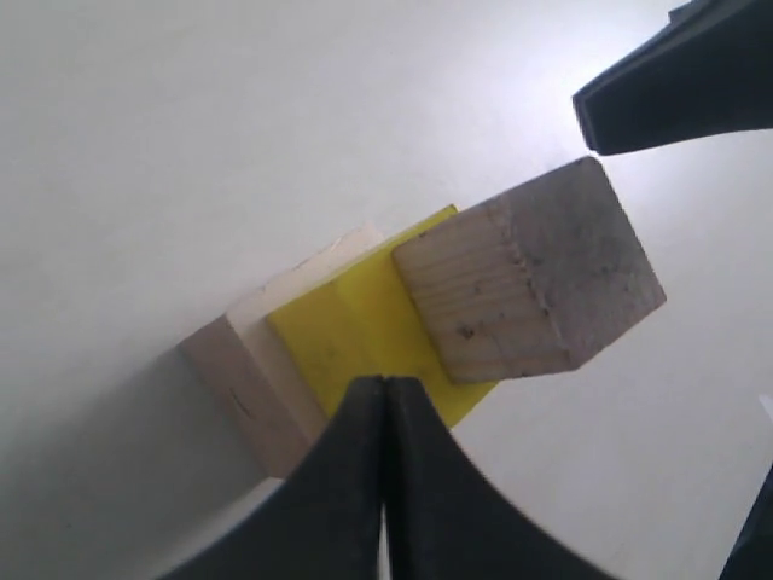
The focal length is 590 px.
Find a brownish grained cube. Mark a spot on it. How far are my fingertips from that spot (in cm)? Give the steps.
Where the fingertips would meet: at (392, 421), depth ≈ 12.0 cm
Brownish grained cube: at (538, 277), depth ≈ 15.0 cm
Forward = object depth - fingertip depth = 15.0 - 12.0 = 3.0 cm
Right of the fingertips ≈ 3.7 cm
Down from the fingertips ≈ -2.8 cm
Straight-line distance = √(forward² + right² + down²) = √(3.0² + 3.7² + (-2.8)²) = 5.5 cm
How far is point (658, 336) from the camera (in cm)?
45.8
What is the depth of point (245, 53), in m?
0.339
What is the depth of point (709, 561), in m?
0.427
